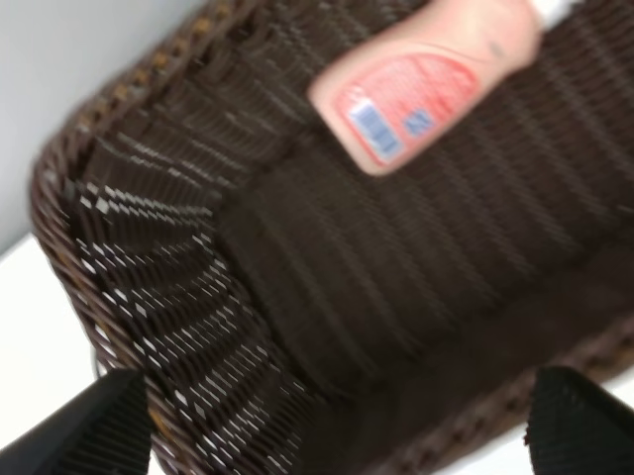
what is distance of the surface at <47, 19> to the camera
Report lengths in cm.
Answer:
26.4cm.
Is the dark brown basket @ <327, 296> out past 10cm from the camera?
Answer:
Yes.
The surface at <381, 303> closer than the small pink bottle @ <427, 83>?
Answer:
No.
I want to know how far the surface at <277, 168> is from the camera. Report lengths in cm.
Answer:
32.6cm.
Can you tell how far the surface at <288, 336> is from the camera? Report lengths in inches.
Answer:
12.9in.
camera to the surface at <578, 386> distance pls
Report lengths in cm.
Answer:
10.0cm.
